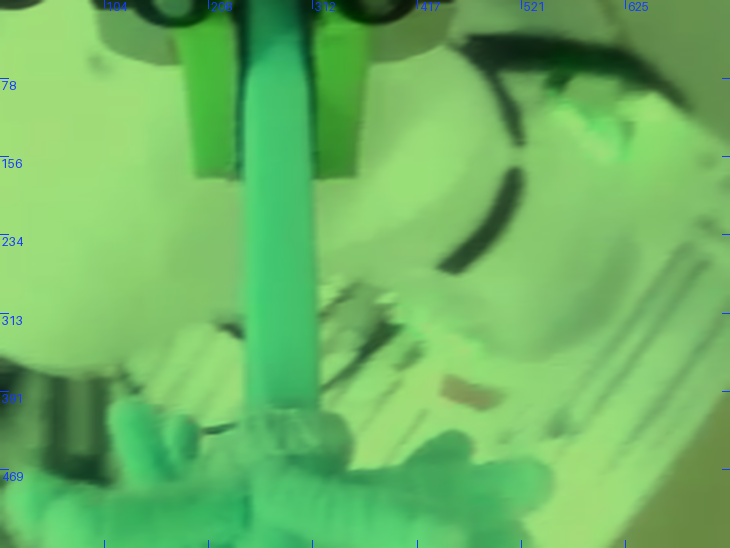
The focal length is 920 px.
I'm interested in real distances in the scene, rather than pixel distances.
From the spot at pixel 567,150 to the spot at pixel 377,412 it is 222 mm.
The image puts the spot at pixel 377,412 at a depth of 624 mm.
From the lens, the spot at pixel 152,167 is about 260 mm away.
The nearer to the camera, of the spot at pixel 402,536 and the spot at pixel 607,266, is the spot at pixel 402,536.
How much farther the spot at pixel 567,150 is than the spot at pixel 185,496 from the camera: 430 mm.
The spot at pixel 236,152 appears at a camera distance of 138 mm.
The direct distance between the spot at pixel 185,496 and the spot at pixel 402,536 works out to 27 mm.
